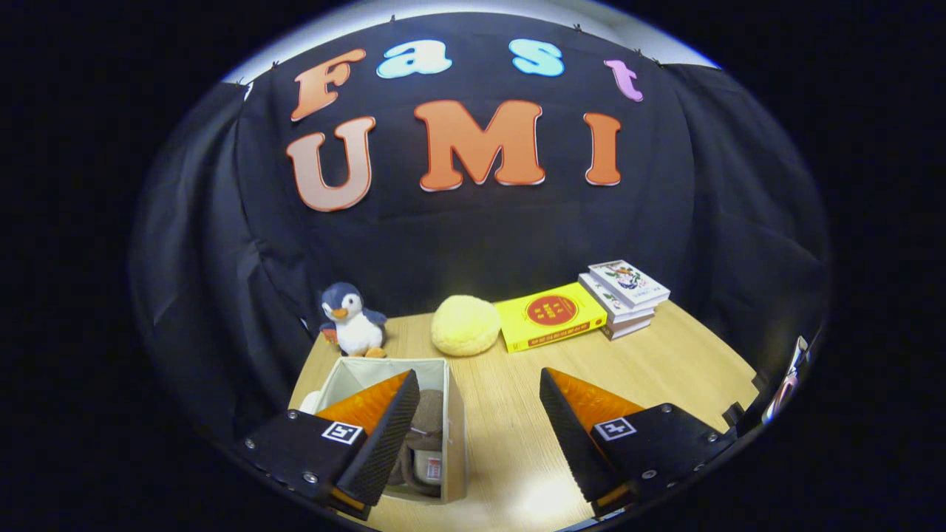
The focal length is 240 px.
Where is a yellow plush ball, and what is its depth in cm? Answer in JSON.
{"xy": [464, 326], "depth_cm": 49.6}
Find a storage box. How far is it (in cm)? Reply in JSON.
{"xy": [356, 374], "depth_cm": 35.9}
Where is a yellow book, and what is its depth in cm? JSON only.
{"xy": [559, 312], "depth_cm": 58.3}
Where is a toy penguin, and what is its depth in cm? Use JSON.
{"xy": [356, 324], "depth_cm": 49.8}
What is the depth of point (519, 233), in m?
0.72
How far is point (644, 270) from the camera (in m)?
0.88
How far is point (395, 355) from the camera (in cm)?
53.5
